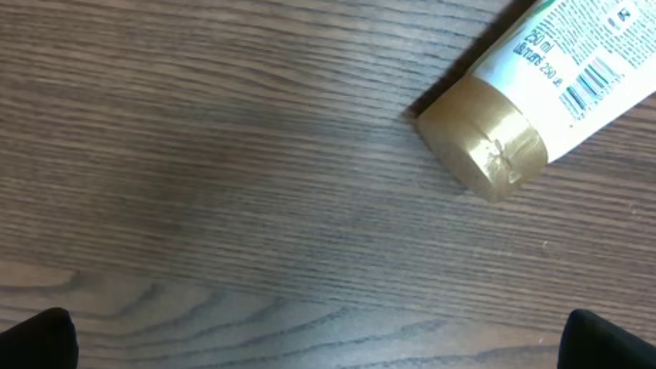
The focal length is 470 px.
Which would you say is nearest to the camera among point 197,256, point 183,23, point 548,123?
point 548,123

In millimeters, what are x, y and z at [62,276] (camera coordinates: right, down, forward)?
(-135, 47, 230)

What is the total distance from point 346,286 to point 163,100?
0.126m

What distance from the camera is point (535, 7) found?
0.591 ft

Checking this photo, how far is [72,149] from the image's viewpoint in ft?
0.714

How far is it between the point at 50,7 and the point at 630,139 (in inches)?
10.85

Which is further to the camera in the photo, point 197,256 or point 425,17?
point 197,256

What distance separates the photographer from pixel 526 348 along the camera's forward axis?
239mm

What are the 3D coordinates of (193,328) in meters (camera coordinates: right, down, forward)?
(-0.069, 0.073, 0.235)

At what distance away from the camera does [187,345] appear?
0.237 m

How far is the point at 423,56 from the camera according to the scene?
0.211 metres

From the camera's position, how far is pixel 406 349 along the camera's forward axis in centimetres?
23.8

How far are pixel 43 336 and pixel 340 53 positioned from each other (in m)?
0.164

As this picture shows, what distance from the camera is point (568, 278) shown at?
232 mm

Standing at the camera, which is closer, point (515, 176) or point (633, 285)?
point (515, 176)

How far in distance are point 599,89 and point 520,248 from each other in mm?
87

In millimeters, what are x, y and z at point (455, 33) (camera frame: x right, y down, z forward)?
(57, -68, 209)

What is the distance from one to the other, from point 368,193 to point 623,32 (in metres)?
0.119

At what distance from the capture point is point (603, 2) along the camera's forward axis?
0.174m

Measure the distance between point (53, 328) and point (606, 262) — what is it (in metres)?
0.236

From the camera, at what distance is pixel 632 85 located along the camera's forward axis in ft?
0.574

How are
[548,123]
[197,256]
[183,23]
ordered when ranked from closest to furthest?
[548,123], [183,23], [197,256]

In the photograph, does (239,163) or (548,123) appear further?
(239,163)
